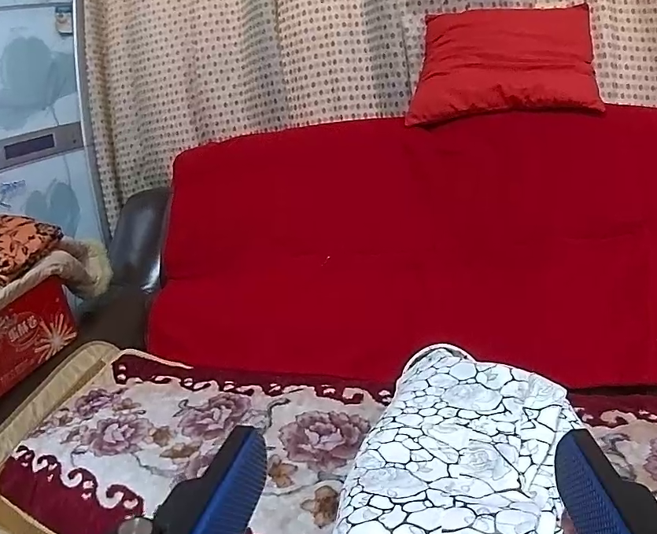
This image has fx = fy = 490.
Query: depth check: point [128, 375] beyond point [127, 57]?
Result: no
Query: Give a pixel on the red blanket, and its distance along the optical axis in millimetres.
Result: [476, 234], 869 millimeters
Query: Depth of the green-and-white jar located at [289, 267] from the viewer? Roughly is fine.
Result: I can't see the green-and-white jar here.
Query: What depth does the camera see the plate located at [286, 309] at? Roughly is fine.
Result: I don't see a plate.
